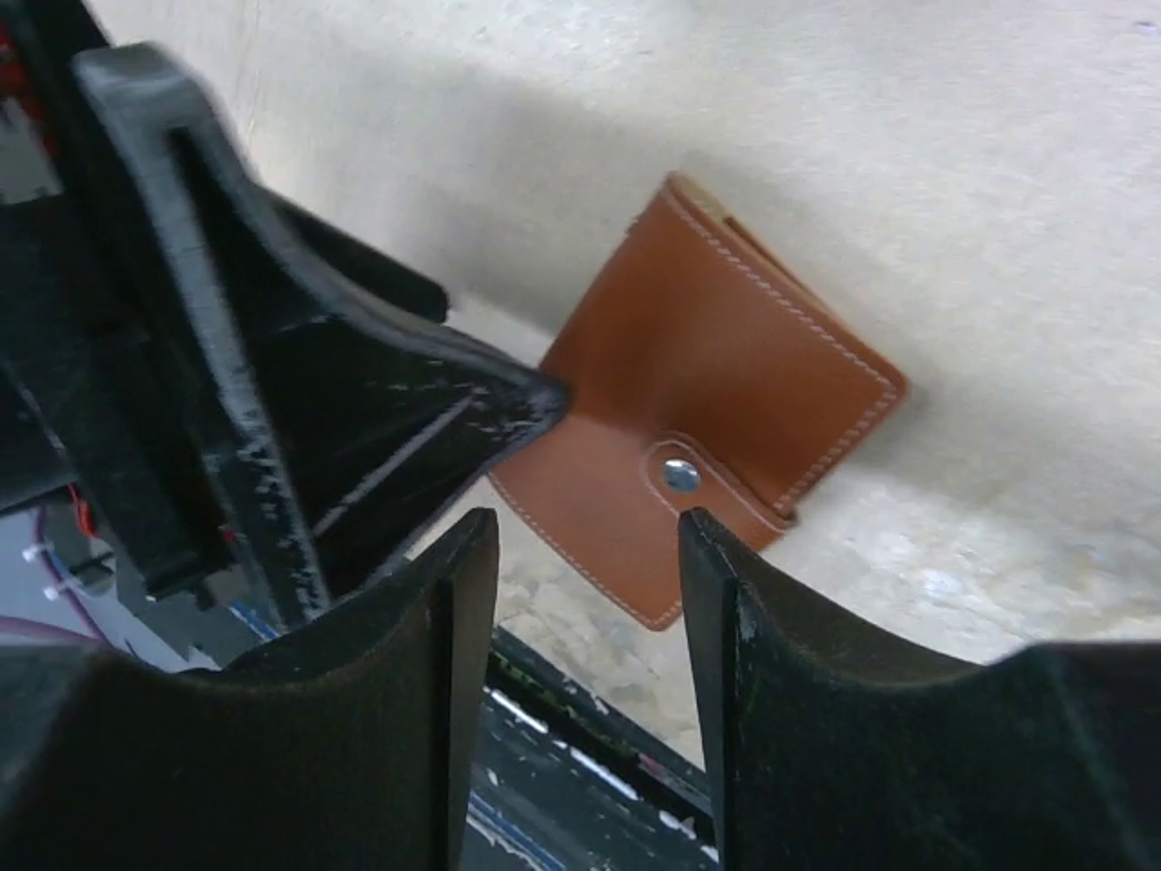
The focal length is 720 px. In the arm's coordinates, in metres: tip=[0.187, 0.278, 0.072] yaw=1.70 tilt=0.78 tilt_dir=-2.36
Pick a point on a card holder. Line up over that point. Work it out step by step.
Card holder: at (717, 409)
Spot straight below the gripper: (664, 470)
Error right in the image: about 0.012 m
Error up in the image: about 0.017 m
Image right, in the arm's axes = (cos(yaw), sin(yaw)) = (cos(1.70), sin(1.70)) = (-0.129, 0.992)
Image up, in the arm's axes = (-sin(yaw), cos(yaw)) = (-0.992, -0.129)
Move = error right * image right + error up * image up = 0.012 * (-0.129, 0.992) + 0.017 * (-0.992, -0.129) = (-0.018, 0.010) m
Target = tip + move = (0.187, 0.278) + (-0.018, 0.010) = (0.169, 0.288) m
Length of the move = sqrt((-0.018)^2 + 0.010^2) = 0.021 m
Already lined up (within 0.02 m)? 0.021 >= 0.02, so no
